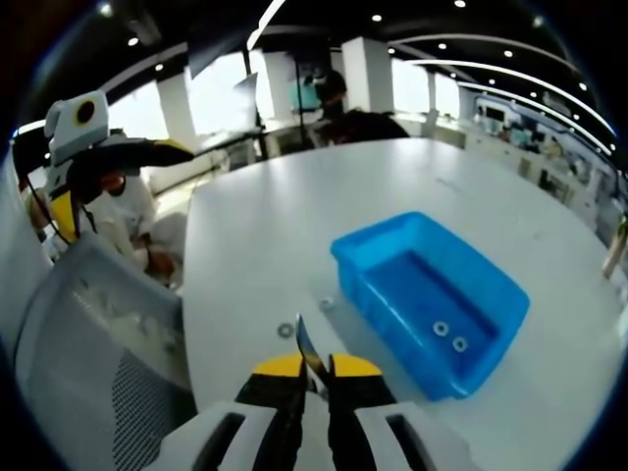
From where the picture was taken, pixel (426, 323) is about 169 mm away.
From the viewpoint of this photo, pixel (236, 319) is 197 mm away.
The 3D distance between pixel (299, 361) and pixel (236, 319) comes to 131 mm.
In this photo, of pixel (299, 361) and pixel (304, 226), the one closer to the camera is pixel (299, 361).
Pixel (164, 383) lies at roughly 135 mm from the camera.
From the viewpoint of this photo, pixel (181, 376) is 155 mm away.
